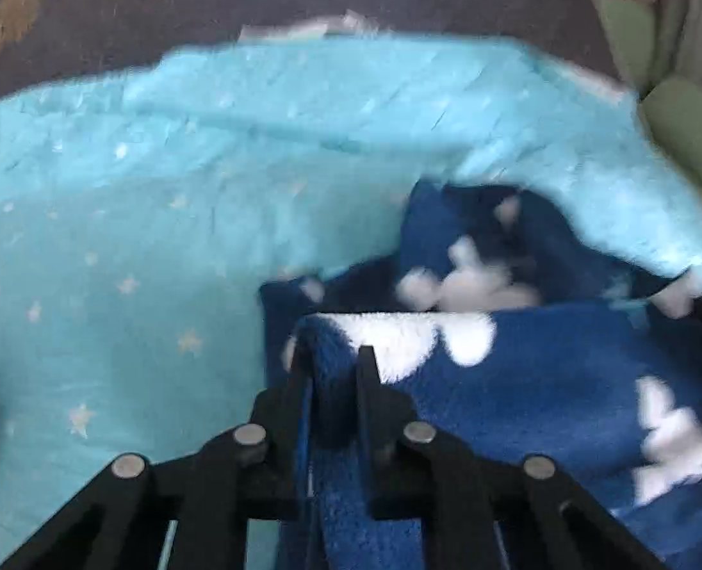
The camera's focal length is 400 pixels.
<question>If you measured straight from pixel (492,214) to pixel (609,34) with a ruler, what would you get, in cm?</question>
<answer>98.0 cm</answer>
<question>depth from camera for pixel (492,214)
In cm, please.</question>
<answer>34.9 cm</answer>
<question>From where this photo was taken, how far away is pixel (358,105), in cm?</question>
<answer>61.4 cm</answer>
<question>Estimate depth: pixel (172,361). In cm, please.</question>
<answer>25.1 cm</answer>
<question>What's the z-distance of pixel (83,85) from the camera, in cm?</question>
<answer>60.1 cm</answer>
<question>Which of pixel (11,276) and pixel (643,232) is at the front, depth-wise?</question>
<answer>Pixel (11,276)</answer>
